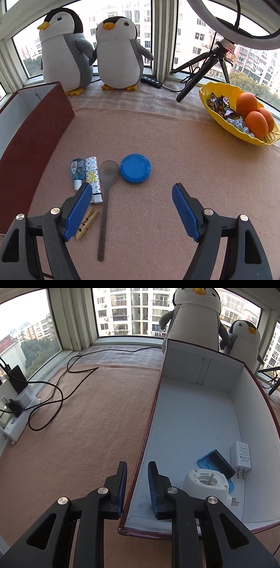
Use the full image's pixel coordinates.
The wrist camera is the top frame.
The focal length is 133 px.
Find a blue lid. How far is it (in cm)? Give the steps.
Position in the image: (135, 165)
Edges: (119, 168), (151, 168)
Size in pixels = 151 - 119 = 32 px
Actual size ~ 5.0 cm
Distance = focal length * actual size / size in pixels = 133 * 5.0 / 32 = 20.8 cm
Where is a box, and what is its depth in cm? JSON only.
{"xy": [29, 155], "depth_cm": 18.3}
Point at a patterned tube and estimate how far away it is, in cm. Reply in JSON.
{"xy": [93, 178], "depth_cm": 20.5}
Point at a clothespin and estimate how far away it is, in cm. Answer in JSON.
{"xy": [87, 223], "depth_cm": 16.7}
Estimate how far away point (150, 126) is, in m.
0.271
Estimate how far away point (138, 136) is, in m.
0.259
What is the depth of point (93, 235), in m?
0.166
